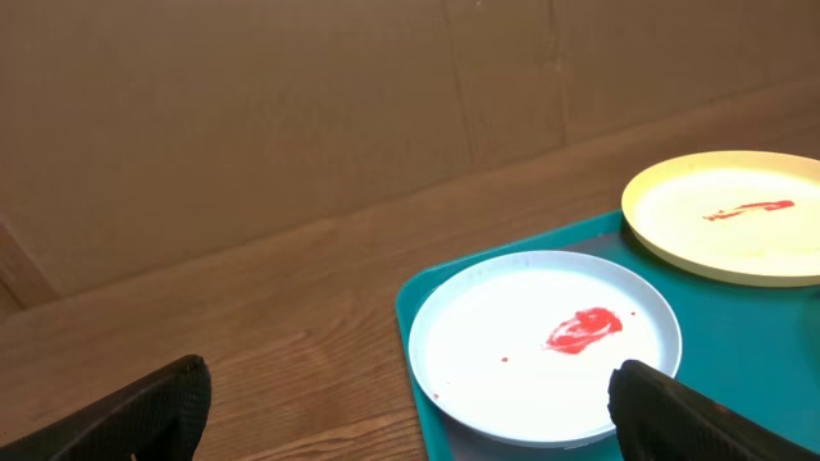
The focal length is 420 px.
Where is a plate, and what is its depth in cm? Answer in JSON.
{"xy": [536, 320], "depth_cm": 32.7}
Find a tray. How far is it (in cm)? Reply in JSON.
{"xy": [750, 327], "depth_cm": 27.9}
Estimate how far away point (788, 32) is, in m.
0.622
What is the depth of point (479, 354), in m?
0.315
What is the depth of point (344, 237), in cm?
55.2
